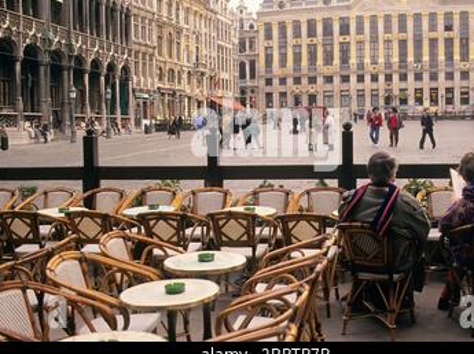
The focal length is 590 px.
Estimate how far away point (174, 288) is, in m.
3.896
